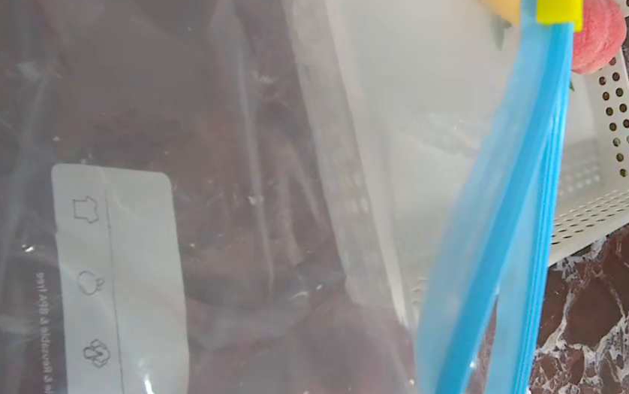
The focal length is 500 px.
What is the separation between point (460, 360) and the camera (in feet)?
0.275

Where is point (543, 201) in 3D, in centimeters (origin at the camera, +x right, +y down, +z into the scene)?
(4.7, 0.1, 9.6)

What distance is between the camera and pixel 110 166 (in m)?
0.294

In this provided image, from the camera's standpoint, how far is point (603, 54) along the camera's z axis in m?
0.403

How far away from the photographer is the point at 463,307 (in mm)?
91

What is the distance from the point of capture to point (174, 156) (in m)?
0.305

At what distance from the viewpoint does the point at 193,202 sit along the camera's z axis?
0.305 meters

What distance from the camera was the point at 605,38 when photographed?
394mm

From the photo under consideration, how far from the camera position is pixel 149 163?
0.985 ft

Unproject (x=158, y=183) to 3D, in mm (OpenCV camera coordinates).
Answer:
(-78, -9, 300)
